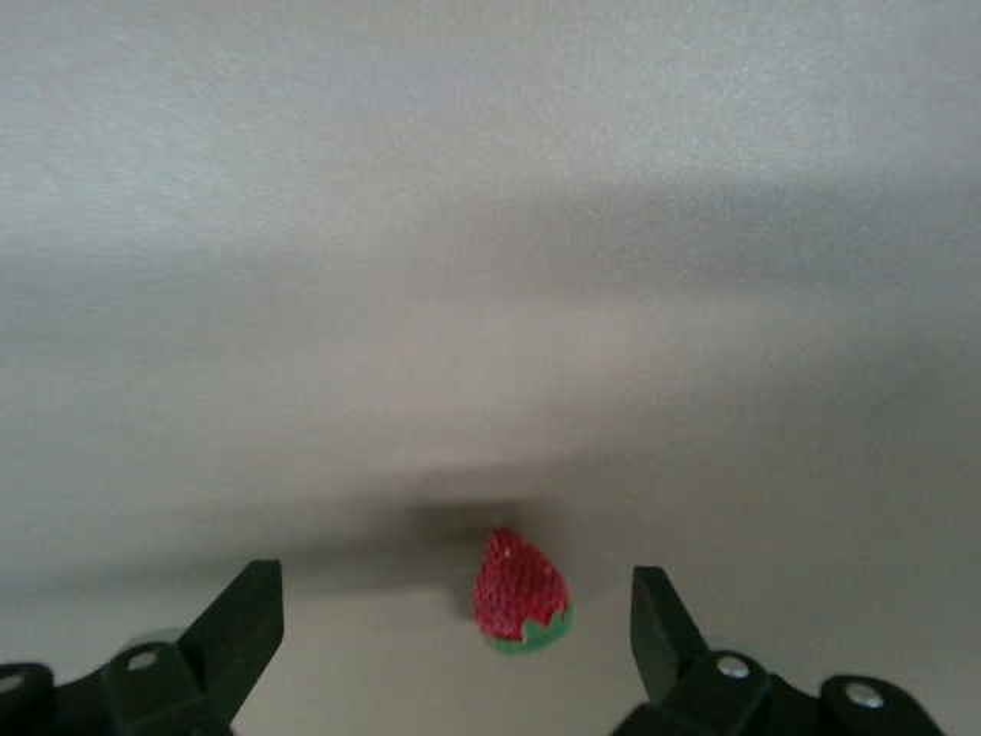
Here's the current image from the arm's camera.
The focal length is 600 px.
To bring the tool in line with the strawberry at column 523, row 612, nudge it right.
